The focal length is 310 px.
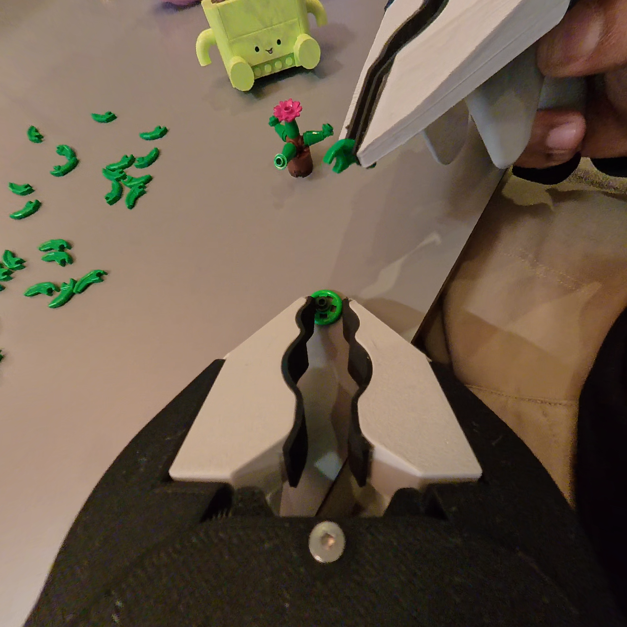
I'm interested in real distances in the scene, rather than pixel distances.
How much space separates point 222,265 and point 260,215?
0.127ft

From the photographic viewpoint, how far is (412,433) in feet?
0.228

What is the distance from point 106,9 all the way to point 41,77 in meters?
0.102

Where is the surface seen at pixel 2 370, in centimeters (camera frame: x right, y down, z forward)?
(-16.1, 3.1, 17.1)

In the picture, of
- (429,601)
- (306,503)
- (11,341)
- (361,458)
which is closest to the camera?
(429,601)

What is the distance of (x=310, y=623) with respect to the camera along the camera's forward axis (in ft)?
0.129

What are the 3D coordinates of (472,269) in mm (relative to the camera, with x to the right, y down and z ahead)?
(86, -23, 161)

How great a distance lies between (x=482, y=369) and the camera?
0.142 metres

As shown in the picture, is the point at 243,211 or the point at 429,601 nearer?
the point at 429,601

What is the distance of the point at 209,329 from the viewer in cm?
16.3

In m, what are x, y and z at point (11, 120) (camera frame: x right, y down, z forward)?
(-0.235, -0.150, 0.270)

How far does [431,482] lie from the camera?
2.34 inches

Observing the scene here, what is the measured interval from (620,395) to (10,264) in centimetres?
32.3

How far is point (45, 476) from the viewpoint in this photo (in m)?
0.143

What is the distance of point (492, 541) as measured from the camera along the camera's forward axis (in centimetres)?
4.9

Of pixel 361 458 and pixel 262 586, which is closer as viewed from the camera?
pixel 262 586

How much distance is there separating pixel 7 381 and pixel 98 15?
1.160 ft

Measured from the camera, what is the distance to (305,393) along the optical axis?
0.141m

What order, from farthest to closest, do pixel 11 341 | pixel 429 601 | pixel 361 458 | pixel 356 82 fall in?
1. pixel 356 82
2. pixel 11 341
3. pixel 361 458
4. pixel 429 601

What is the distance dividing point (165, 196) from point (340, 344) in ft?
0.499

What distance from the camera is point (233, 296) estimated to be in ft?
0.555

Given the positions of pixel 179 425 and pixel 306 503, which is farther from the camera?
pixel 306 503

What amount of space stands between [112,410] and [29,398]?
0.046m
